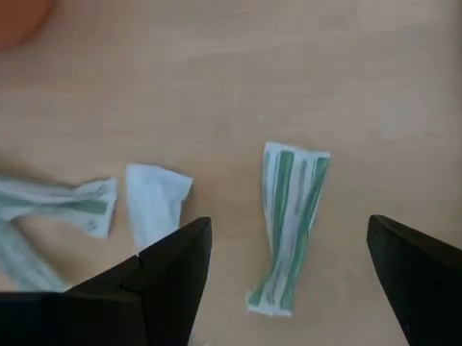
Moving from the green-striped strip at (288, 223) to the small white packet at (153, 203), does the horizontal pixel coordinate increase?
no
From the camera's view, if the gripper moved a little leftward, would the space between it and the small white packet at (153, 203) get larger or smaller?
smaller
